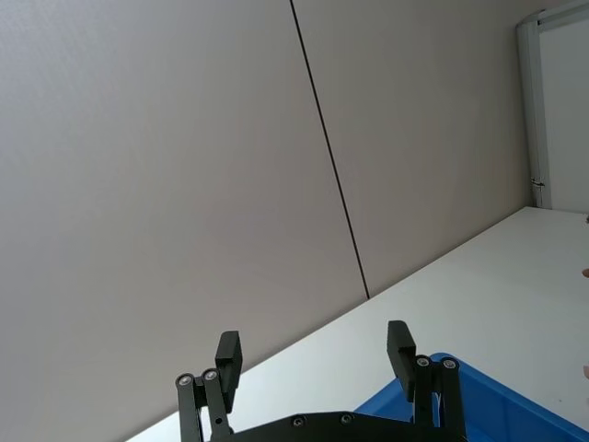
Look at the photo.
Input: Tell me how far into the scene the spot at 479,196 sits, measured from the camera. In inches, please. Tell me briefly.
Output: From the lens, the spot at 479,196 is about 27.8 in away.
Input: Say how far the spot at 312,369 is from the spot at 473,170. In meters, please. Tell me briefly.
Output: The distance of the spot at 312,369 from the spot at 473,170 is about 0.475 m.
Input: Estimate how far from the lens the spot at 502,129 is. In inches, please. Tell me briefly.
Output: The spot at 502,129 has a depth from the camera of 27.7 in.
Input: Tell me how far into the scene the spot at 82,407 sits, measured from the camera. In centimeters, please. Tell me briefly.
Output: Relative to the camera, the spot at 82,407 sits at a depth of 44.4 cm.
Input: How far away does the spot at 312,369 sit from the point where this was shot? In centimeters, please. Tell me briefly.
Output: The spot at 312,369 has a depth from the camera of 48.6 cm.
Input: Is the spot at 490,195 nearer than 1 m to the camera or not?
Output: yes
